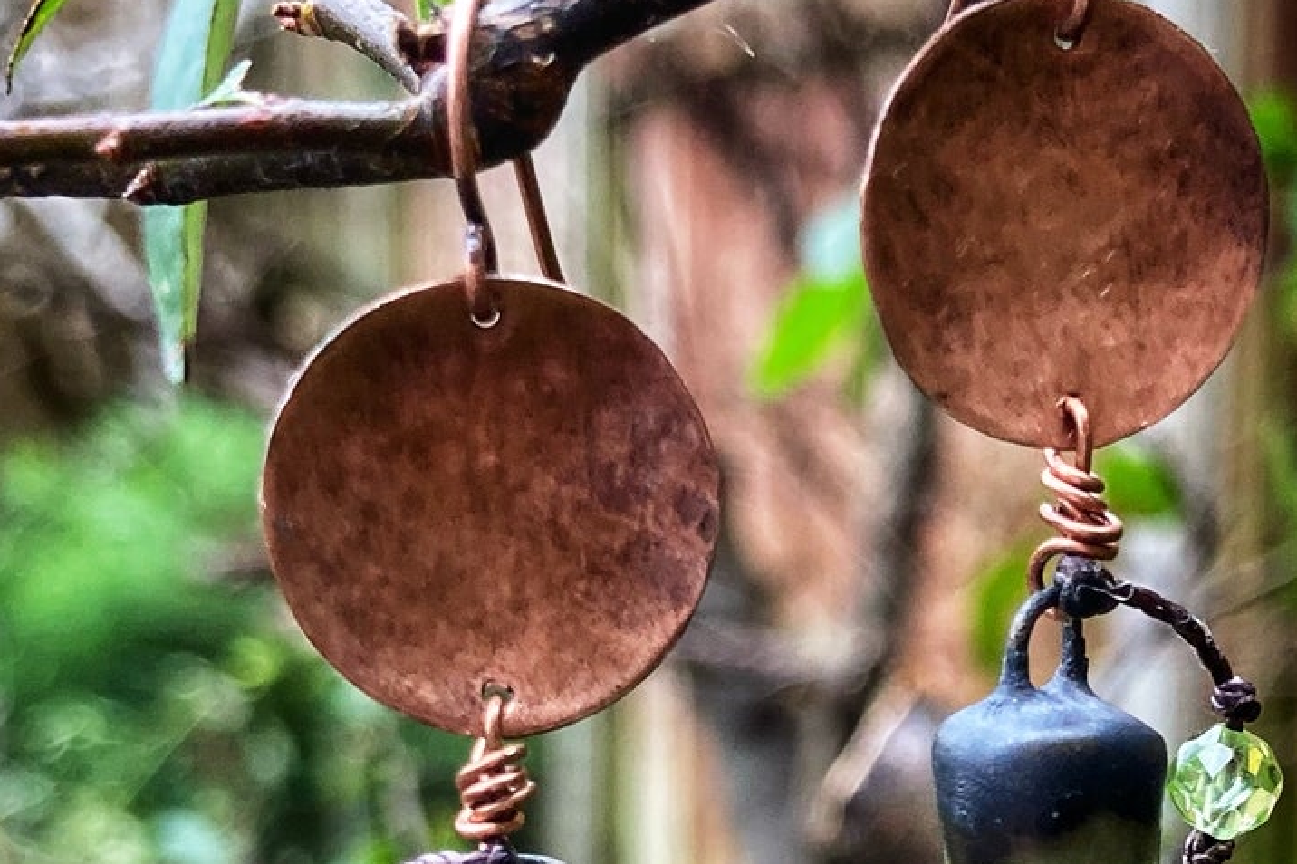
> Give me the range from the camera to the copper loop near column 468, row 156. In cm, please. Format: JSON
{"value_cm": 13.0}
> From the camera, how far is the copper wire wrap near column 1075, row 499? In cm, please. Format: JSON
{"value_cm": 14.3}
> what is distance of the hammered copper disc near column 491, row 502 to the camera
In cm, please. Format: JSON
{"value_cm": 14.3}
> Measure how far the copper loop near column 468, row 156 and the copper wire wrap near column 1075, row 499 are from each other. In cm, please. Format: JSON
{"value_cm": 3.2}
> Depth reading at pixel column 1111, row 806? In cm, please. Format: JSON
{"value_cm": 13.7}
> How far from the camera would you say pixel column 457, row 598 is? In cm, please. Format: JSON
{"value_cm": 14.3}
